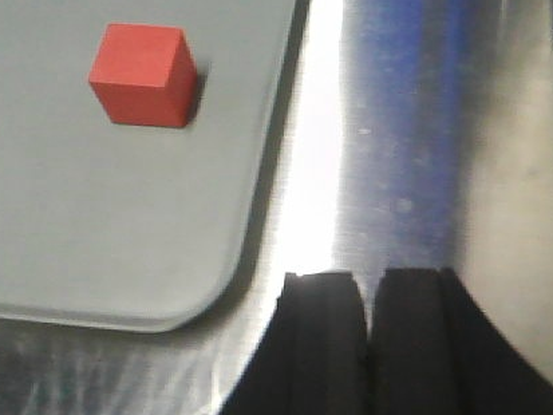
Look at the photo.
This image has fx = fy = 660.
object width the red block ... 1.9 inches
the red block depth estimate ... 11.9 inches
